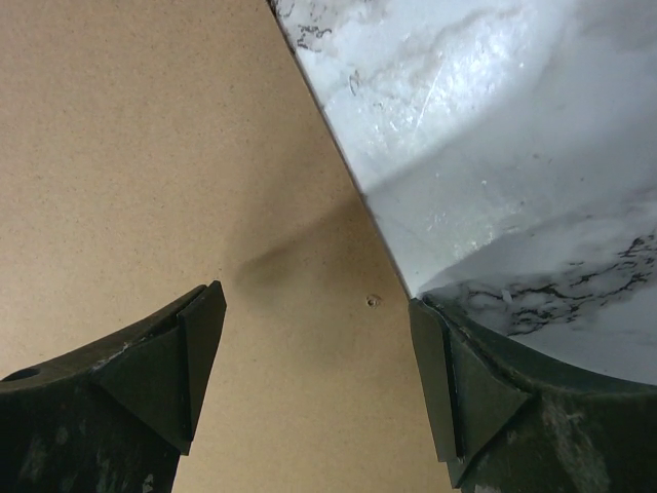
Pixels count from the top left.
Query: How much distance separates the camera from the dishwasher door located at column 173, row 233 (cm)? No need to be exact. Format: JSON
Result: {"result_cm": null}
Query: Guess how far the board located at column 493, row 154 is from the lens. (in cm) No need to be exact. Format: JSON
Result: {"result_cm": 10}
